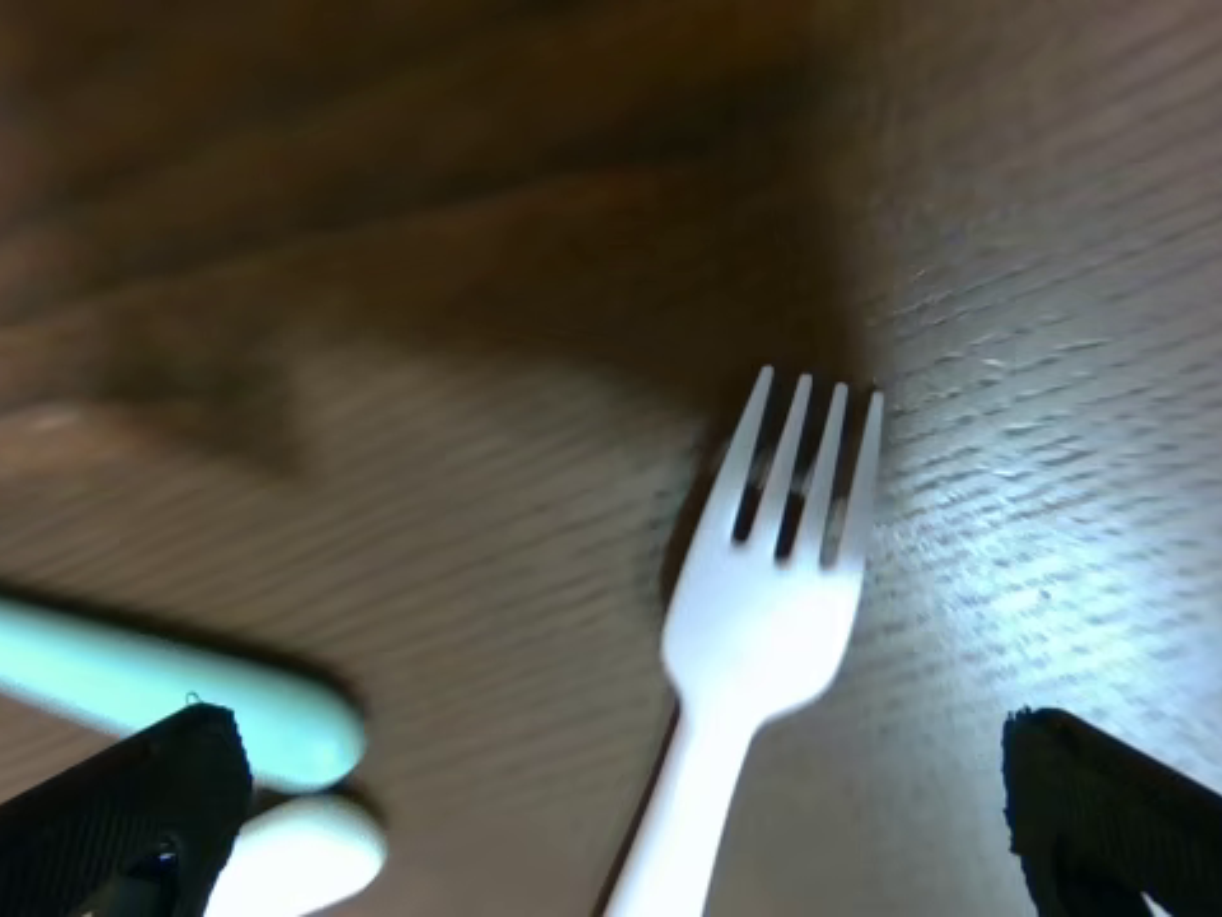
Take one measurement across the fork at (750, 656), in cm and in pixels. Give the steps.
Physical size ~ 2.5 cm
Opposite edges: (665, 635), (833, 677)
Apparent size = sqrt((833 - 665)**2 + (677 - 635)**2) = 173 px
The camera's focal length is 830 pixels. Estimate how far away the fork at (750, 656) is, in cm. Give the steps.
Distance = focal length * physical size / apparent size = 830 * 2.5 / 173 = 12.0 cm
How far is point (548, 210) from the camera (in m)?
0.105
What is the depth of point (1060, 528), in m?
0.117
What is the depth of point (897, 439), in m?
0.114
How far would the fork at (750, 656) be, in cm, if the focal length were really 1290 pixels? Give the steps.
Distance = focal length * physical size / apparent size = 1290 * 2.5 / 173 = 18.6 cm
